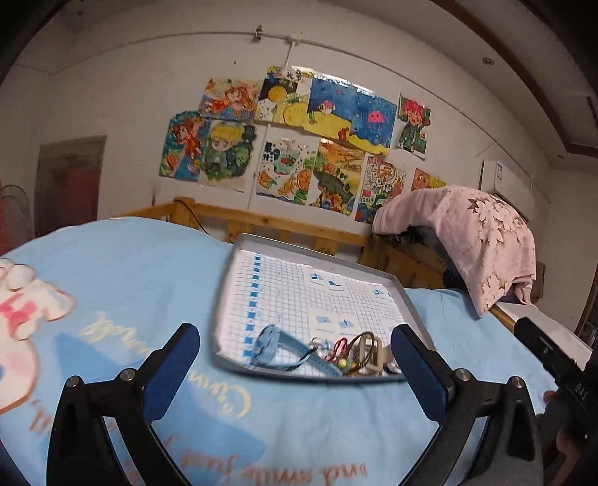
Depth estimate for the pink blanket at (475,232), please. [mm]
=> 530 millimetres.
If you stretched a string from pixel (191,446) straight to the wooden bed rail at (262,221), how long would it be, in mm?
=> 1071 millimetres.
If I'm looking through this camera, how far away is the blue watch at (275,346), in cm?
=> 23.6 centimetres.
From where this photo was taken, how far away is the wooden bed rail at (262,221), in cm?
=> 113.7 centimetres.
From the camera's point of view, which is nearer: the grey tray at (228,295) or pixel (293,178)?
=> The grey tray at (228,295).
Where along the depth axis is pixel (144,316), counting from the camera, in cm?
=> 21.2 centimetres.
